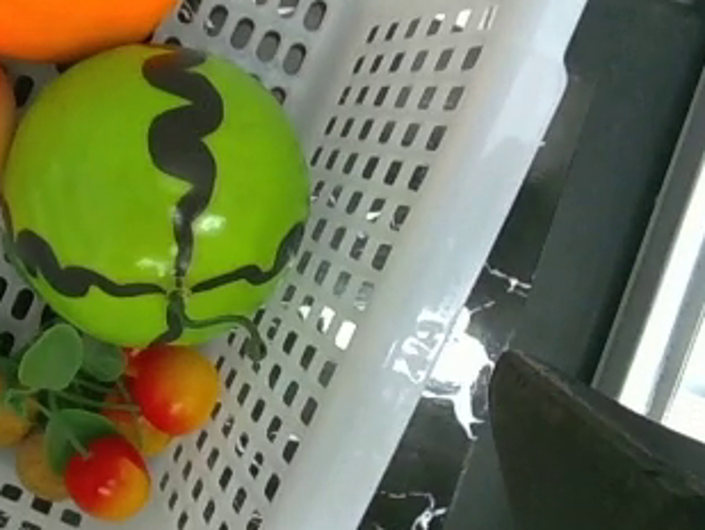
The striped green melon located at (156, 193) is how far from the camera, in cm? No need to be exact. Number only.

20

Depth of the white basket located at (464, 46) from the viewer, in cm? No need to be exact. Number only.

22

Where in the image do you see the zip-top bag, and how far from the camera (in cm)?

zip-top bag not visible

Distance from camera to the point at (149, 142): does it exceed 30 cm? Write 1 for yes and 0 for no.

0

